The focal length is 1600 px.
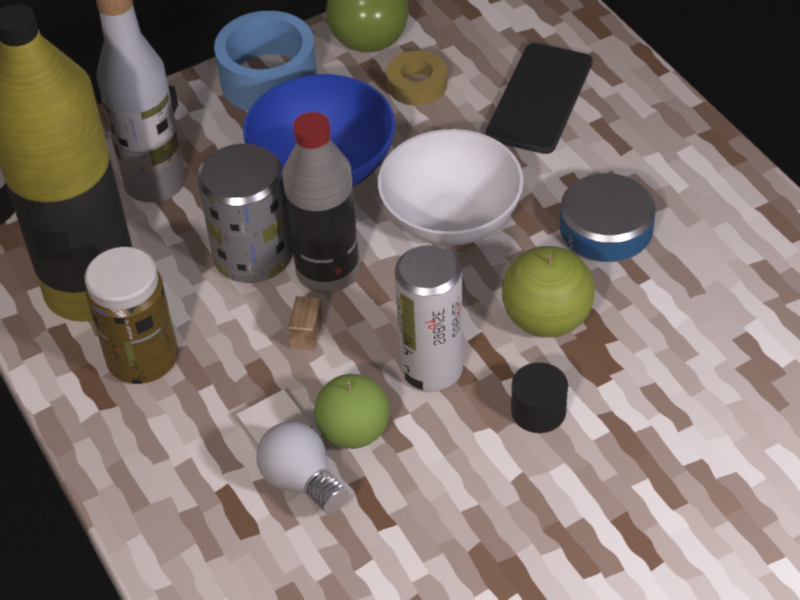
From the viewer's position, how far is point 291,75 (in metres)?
1.557

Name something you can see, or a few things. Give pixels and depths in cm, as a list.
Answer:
- cylinder (539, 397): 130.3 cm
- can (607, 217): 142.9 cm

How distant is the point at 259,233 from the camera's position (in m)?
1.391

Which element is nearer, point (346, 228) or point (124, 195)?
point (346, 228)

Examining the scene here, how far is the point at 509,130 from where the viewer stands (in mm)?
1542

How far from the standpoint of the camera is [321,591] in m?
1.238

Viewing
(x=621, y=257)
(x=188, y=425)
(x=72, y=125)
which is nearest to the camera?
(x=72, y=125)

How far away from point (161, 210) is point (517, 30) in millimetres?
420

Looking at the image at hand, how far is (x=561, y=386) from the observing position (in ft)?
4.296

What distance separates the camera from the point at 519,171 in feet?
4.764

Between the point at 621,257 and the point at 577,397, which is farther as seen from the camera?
the point at 621,257

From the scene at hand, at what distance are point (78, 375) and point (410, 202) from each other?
1.125 feet

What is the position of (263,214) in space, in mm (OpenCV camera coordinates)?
(-117, -73, 1376)

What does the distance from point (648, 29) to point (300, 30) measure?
1326 mm

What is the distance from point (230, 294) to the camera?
56.48 inches

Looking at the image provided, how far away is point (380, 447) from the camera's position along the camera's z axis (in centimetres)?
132.2

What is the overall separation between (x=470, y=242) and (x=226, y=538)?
1.159 feet

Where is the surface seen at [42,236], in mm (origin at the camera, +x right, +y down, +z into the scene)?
(-298, -53, 1338)
